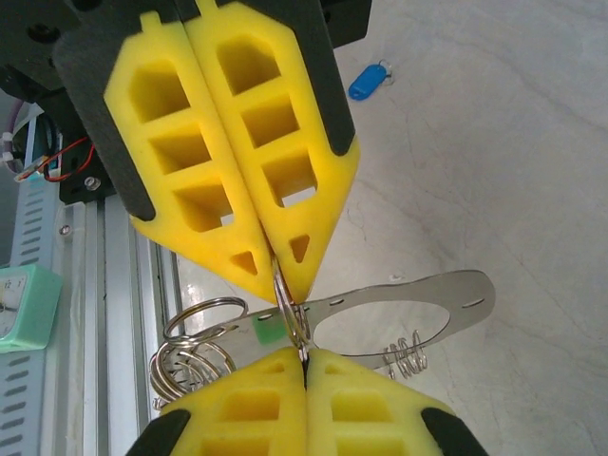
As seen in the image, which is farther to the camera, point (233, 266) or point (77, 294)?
point (77, 294)

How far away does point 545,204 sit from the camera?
290mm

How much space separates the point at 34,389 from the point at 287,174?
0.996 ft

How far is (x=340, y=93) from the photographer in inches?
3.02

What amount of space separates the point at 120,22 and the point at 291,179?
47 millimetres

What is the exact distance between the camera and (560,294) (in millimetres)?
258

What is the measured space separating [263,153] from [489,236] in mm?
258

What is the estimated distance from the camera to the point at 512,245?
0.279 m

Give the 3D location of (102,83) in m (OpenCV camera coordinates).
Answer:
(-0.039, -0.029, 0.074)

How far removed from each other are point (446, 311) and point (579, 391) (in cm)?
8.8

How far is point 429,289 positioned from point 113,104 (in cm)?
24.3

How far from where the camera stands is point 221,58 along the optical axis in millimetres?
74

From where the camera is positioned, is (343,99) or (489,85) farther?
(489,85)

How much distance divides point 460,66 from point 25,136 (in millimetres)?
470

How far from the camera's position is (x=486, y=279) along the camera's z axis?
0.869 ft

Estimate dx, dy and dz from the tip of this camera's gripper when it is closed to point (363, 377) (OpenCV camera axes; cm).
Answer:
(1.1, -0.5, -1.8)

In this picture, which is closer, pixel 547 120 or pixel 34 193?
pixel 547 120

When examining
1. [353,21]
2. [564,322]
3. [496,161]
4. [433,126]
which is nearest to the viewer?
[353,21]

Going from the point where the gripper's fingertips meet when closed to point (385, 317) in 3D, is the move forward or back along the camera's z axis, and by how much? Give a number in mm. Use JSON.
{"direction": "forward", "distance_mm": 174}

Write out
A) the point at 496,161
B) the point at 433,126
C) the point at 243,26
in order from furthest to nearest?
the point at 433,126, the point at 496,161, the point at 243,26

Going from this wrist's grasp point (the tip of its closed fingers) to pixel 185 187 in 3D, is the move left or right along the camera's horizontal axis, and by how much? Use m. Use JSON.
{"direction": "left", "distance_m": 0.026}

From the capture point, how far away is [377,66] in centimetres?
37.5

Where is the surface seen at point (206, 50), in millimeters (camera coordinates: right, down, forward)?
(-18, -35, 73)

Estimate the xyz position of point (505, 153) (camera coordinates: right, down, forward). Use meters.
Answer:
(0.176, -0.065, 0.316)

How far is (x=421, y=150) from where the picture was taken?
1.082ft

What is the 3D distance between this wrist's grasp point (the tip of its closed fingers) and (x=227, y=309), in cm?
20.3

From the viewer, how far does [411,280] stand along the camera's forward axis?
0.276m
